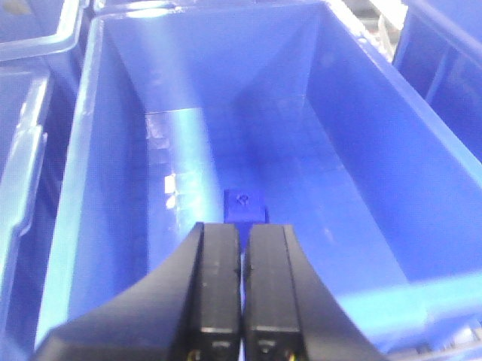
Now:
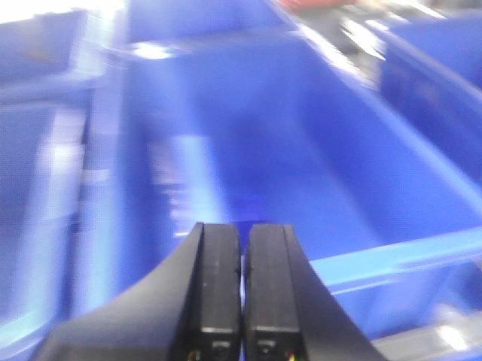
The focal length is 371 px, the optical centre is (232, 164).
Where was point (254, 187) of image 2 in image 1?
[255, 174]
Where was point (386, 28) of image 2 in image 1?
out of view
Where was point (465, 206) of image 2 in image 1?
out of view
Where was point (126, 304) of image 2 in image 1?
on the gripper
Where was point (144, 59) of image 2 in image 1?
[133, 18]
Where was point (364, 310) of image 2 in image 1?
hidden
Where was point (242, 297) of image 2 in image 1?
moved
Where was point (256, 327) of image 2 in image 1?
on the gripper
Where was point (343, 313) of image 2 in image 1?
on the gripper
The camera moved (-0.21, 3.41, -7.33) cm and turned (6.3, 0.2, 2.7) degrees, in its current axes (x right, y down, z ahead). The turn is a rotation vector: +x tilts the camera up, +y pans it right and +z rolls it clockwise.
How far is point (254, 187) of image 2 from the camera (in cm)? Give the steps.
In image 1: (255, 174)
Lens distortion: small
Corrected for the turn = (255, 174) rotated by (-6.3, -0.2, -2.7) degrees = (255, 214)
Parallax in y = 214 - 187 = 27 px
Pixels from centre = 214 - 164 = 50 px
Depth = (focal length * move down - pixels from centre * move ahead) / parallax = (371 * 3.41 - 50 * (-7.33)) / 27 = (1265.11 - (-366.5)) / 27 = 1631.61 / 27 = 60.4 cm
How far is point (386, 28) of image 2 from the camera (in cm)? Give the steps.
In image 1: out of view, so can't triangulate
Depth: about 67.9 cm
